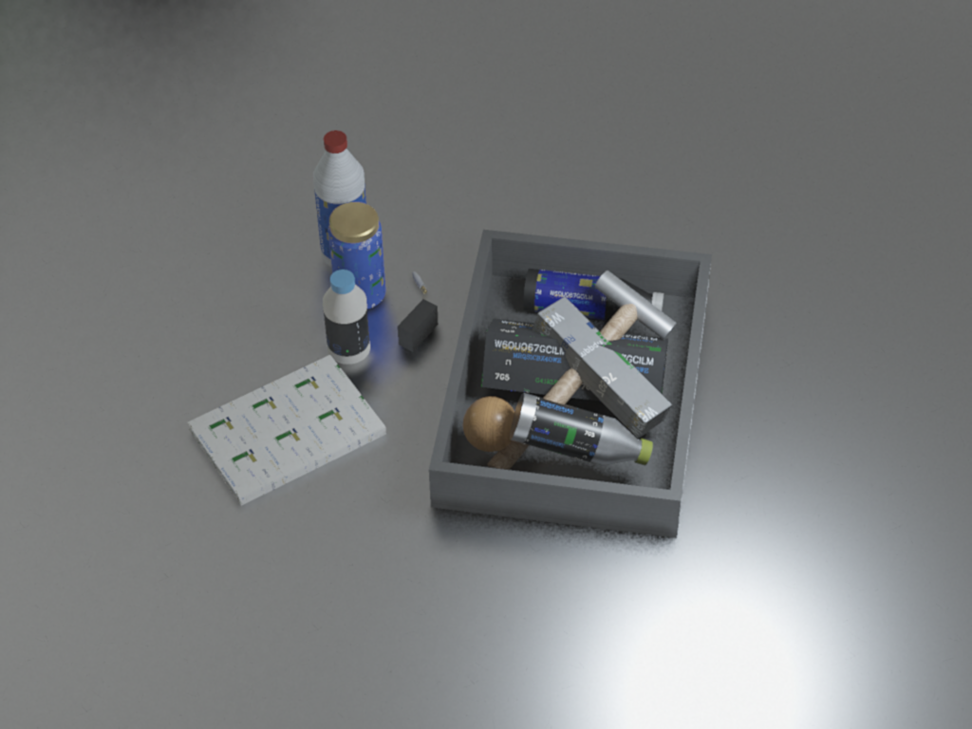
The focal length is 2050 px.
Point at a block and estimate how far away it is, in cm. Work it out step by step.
Location: (418, 325)
Edge pixels: (399, 345), (435, 306)
Apparent size = √((435 − 399)² + (345 − 306)²) = 53 px
True size ≈ 6.9 cm
Depth = focal length × true size ÷ apparent size = 2050 × 6.9 ÷ 53 = 266.9 cm
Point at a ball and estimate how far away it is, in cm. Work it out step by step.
Location: (489, 423)
Edge pixels: (488, 397), (488, 451)
Apparent size = 451 − 397 = 54 px
True size ≈ 6.5 cm
Depth = focal length × true size ÷ apparent size = 2050 × 6.5 ÷ 54 = 246.8 cm
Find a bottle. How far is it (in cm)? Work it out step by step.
Location: (345, 319)
Edge pixels: (325, 319), (366, 314)
Apparent size = √((366 − 325)² + (319 − 314)²) = 41 px
True size ≈ 5.2 cm
Depth = focal length × true size ÷ apparent size = 2050 × 5.2 ÷ 41 = 260.0 cm
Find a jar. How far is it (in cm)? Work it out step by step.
Location: (359, 248)
Edge pixels: (352, 202), (358, 286)
Apparent size = √((358 − 352)² + (286 − 202)²) = 84 px
True size ≈ 11.0 cm
Depth = focal length × true size ÷ apparent size = 2050 × 11.0 ÷ 84 = 268.5 cm
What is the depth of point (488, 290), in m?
2.705
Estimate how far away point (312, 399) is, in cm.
257.9
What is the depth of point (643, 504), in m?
2.413
